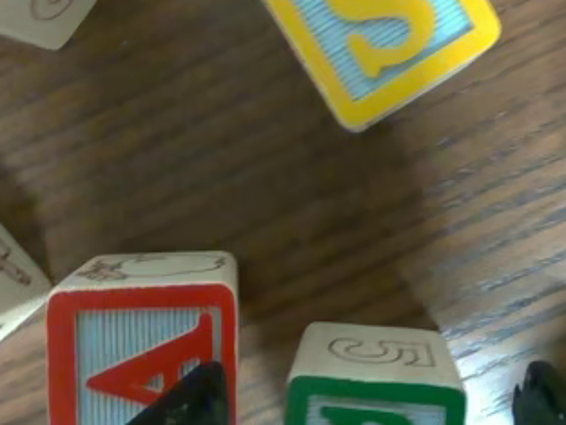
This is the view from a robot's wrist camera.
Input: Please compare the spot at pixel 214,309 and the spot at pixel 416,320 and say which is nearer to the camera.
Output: Of the spot at pixel 214,309 and the spot at pixel 416,320, the one in front from the camera's view is the spot at pixel 214,309.
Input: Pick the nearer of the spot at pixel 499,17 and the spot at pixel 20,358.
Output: Between the spot at pixel 499,17 and the spot at pixel 20,358, the one closer to the camera is the spot at pixel 499,17.
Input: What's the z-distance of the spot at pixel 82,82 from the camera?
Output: From the viewpoint of this photo, the spot at pixel 82,82 is 13 cm away.
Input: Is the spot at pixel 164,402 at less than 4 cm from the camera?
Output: No.
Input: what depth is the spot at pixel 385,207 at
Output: Looking through the camera, the spot at pixel 385,207 is about 12 cm away.
